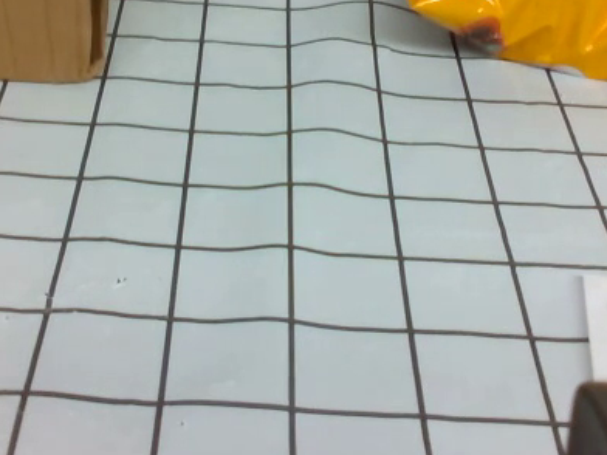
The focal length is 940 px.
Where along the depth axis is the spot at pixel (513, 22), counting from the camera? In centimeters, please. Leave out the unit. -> 50.2
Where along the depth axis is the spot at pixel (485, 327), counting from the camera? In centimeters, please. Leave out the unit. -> 38.9
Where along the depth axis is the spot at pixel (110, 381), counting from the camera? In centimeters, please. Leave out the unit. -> 34.7
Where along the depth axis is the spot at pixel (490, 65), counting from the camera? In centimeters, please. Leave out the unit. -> 53.4
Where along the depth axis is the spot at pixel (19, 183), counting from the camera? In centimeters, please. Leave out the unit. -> 41.8
